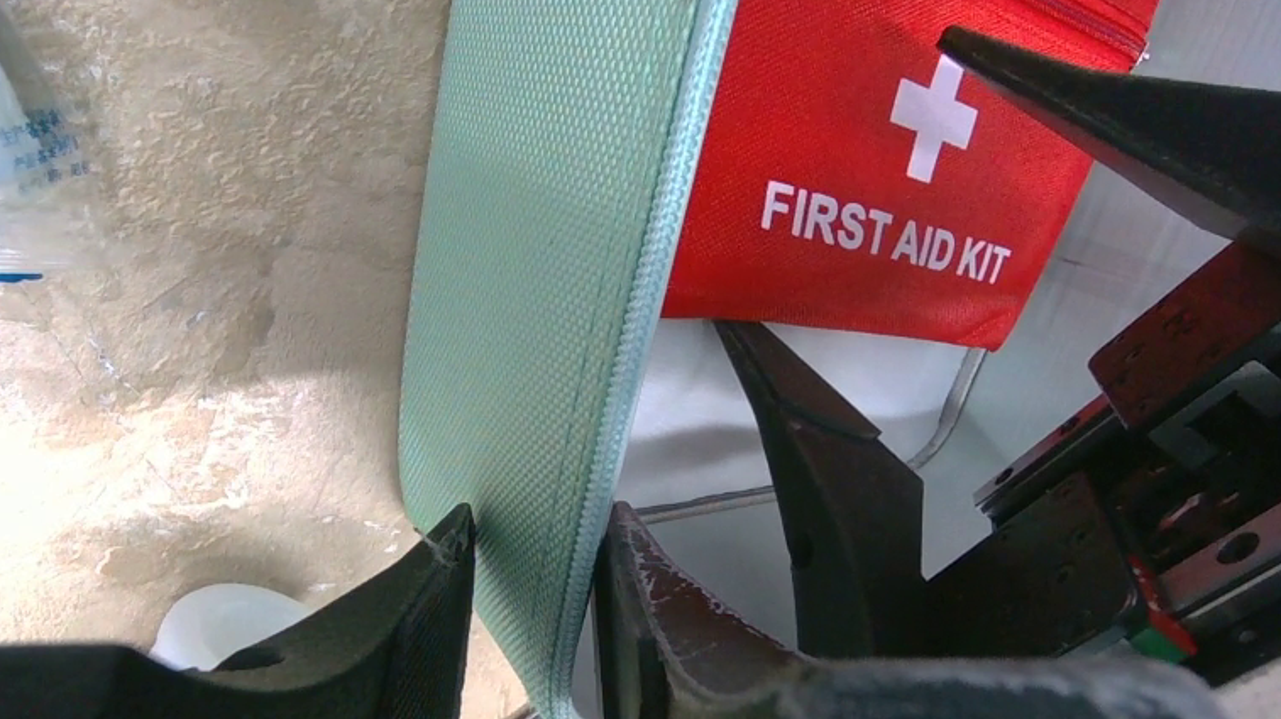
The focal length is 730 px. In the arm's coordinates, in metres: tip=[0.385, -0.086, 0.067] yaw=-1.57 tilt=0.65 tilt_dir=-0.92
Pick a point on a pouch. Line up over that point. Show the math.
Pouch: at (874, 168)
Where the gripper would land: (445, 410)
Gap right in the picture ≈ 0.117 m
Gap up in the picture ≈ 0.057 m
Picture right, in the arm's axes = (cos(yaw), sin(yaw)) = (cos(-1.57), sin(-1.57)) = (0.001, -1.000)
Picture up, in the arm's axes = (-sin(yaw), cos(yaw)) = (1.000, 0.001)
Move = gap right × picture right + gap up × picture up = 0.117 × (0.001, -1.000) + 0.057 × (1.000, 0.001) = (0.057, -0.117) m
Goal = tip + move = (0.385, -0.086) + (0.057, -0.117) = (0.442, -0.203) m
Distance to move = √(0.057² + (-0.117)²) = 0.130 m
Lined up before the move (within 0.02 m)? 0.130 ≥ 0.02, so no
